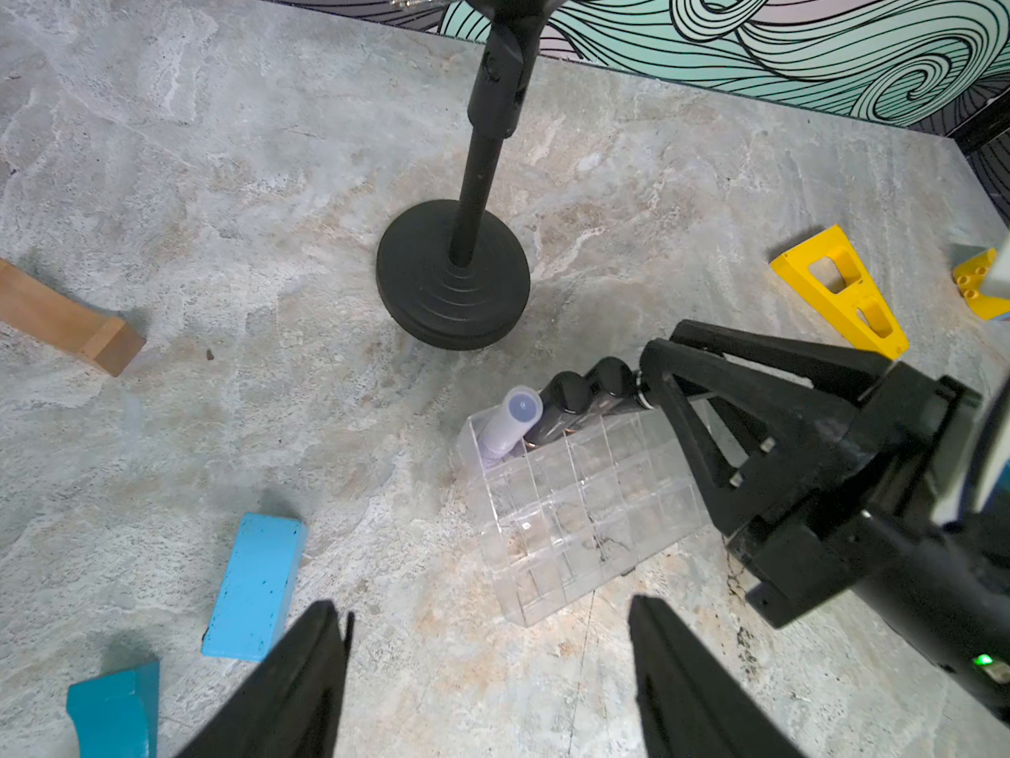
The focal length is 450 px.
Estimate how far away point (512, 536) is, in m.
0.27
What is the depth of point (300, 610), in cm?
23.3
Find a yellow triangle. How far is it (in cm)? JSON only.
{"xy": [855, 309], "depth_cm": 40.6}
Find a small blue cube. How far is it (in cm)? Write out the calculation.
Location: (255, 596)
Edges: (224, 579), (290, 600)
Span in pixels = sqrt((290 - 224)**2 + (600 - 579)**2) = 69 px
True span ~ 3.1 cm
Distance = focal length * true span / span in pixels = 450 * 3.1 / 69 = 20.2 cm
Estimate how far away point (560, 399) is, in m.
0.23
